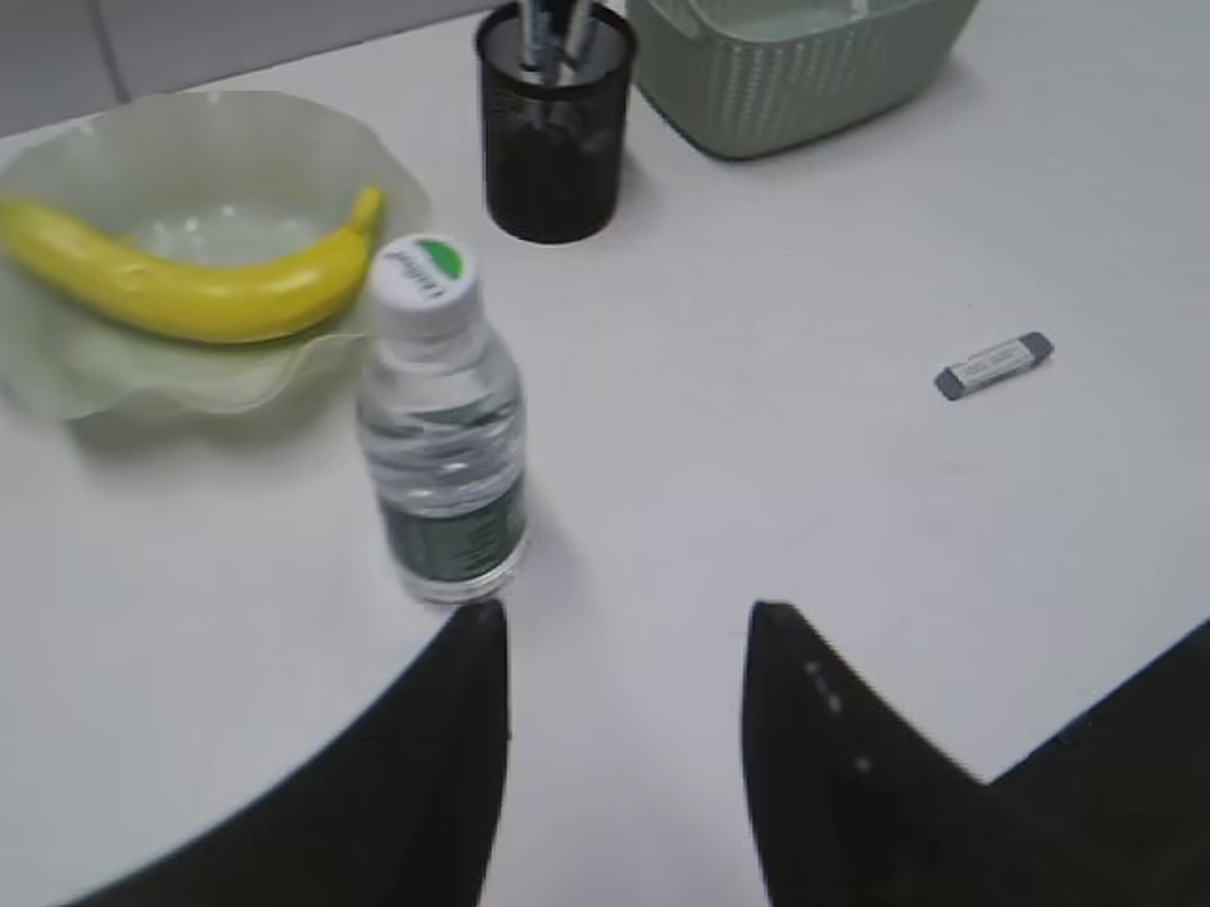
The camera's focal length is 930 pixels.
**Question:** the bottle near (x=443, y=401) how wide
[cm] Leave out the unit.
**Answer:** 5.6

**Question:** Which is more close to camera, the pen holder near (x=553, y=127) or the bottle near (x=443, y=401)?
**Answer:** bottle

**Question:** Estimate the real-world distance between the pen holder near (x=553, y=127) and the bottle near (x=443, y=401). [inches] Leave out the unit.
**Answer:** 8.8

